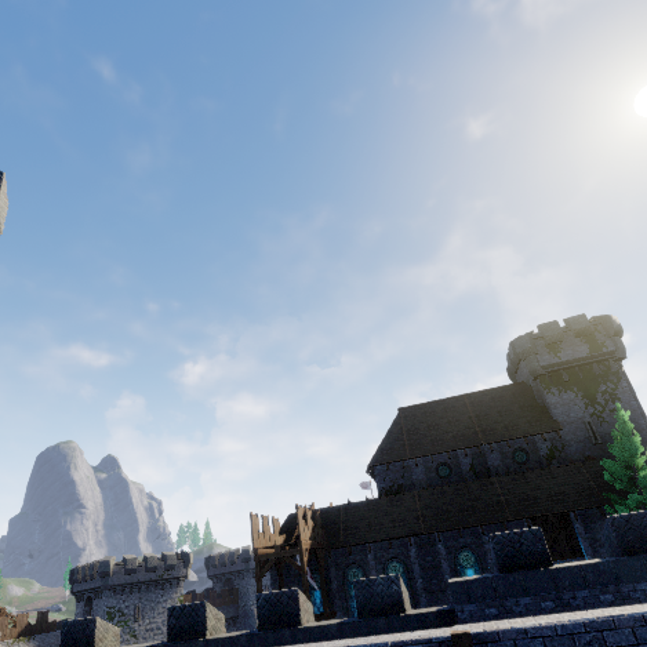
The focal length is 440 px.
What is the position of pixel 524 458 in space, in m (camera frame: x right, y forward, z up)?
(15.89, 33.98, -10.90)

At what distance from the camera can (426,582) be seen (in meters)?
28.9

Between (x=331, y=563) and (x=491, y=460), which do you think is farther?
(x=491, y=460)

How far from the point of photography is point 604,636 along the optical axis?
6911mm

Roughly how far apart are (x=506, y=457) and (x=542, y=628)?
29.6 m

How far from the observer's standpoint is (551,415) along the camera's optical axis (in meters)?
35.2

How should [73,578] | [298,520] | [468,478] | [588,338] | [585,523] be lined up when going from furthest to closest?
[73,578], [588,338], [468,478], [585,523], [298,520]

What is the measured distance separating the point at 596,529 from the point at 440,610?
23557 mm

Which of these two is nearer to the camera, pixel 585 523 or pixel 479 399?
pixel 585 523

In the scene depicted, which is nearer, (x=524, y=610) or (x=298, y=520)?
(x=524, y=610)

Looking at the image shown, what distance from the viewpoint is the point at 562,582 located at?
10228 mm

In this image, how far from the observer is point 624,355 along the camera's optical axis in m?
35.4

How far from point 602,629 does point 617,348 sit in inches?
1344

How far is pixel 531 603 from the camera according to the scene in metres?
10.2

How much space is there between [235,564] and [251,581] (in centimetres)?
363

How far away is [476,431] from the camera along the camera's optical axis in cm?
3608

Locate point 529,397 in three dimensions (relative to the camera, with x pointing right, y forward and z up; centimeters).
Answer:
(1770, 3766, -670)

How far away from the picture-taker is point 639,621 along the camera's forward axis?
690cm

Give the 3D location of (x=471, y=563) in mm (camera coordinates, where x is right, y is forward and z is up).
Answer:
(10184, 28886, -16696)

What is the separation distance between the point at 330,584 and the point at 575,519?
57.2 feet

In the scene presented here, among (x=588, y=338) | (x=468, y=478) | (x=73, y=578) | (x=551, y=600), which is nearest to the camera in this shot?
(x=551, y=600)

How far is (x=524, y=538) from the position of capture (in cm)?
1140

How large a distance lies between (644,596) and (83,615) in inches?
2442
